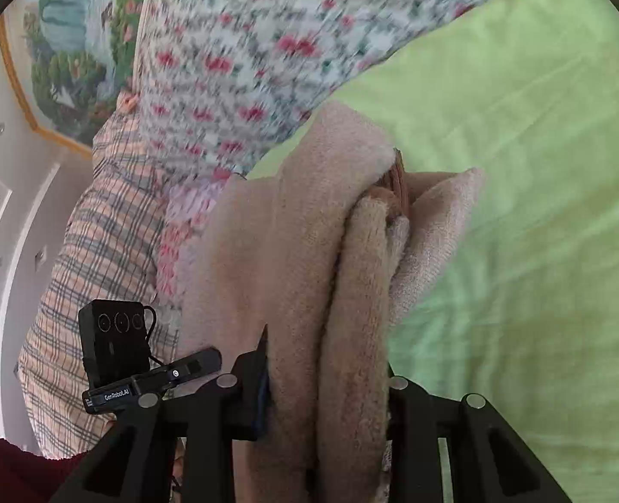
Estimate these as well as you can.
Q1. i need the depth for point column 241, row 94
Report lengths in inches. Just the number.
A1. 13.4

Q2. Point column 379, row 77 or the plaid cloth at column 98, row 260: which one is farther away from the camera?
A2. plaid cloth at column 98, row 260

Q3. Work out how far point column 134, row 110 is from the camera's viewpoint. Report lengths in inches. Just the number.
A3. 23.7

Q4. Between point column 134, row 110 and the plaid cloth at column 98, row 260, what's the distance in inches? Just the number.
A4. 18.2

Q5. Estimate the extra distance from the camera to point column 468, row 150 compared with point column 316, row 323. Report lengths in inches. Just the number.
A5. 3.3

